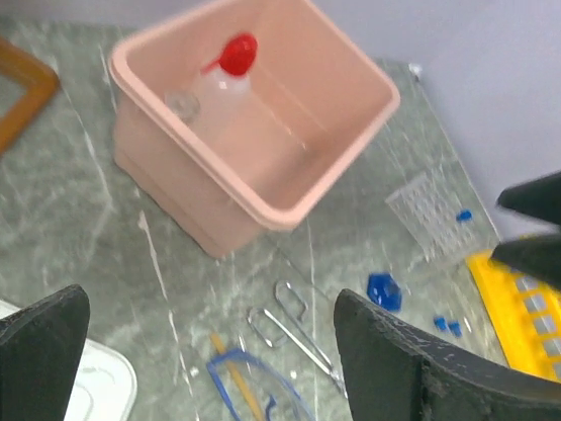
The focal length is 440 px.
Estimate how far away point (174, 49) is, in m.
0.420
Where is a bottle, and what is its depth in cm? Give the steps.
Pixel: (220, 88)
Edge pixels: (201, 70), (246, 100)
Apparent size = sqrt((246 - 201)^2 + (100 - 70)^2) = 54 px
Actual size: about 5.7 cm
Depth = focal length * actual size / apparent size = 440 * 5.7 / 54 = 46.4 cm
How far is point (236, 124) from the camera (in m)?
0.578
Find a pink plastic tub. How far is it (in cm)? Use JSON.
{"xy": [242, 185], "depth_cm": 35.4}
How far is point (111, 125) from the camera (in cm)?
50.3
